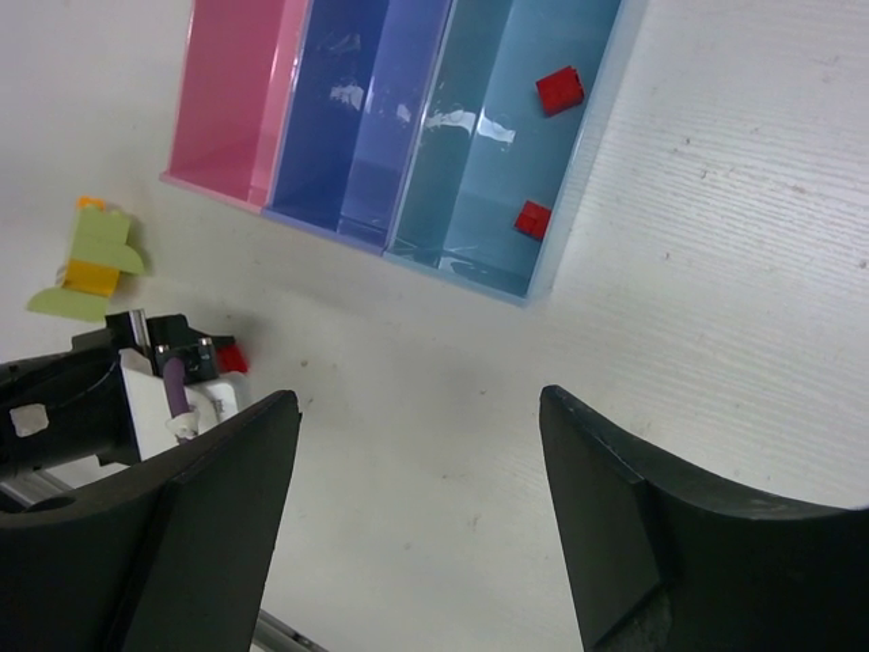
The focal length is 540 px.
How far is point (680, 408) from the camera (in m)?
0.291
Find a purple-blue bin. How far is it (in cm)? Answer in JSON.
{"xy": [370, 53], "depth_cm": 31.6}
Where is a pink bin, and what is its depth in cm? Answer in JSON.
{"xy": [242, 44], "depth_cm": 32.1}
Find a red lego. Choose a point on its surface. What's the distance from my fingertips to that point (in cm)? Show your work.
Where the fingertips would meet: at (418, 399), depth ≈ 14.9 cm
Red lego: at (562, 91), depth ≈ 27.3 cm
Forward = object depth − fingertip depth = 27.3 − 14.9 = 12.4 cm
Right of the fingertips ≈ 7.0 cm
Down from the fingertips ≈ -14.1 cm
Straight-line distance = √(forward² + right² + down²) = √(12.4² + 7.0² + (-14.1)²) = 20.0 cm
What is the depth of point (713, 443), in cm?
28.8
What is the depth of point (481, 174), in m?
0.309
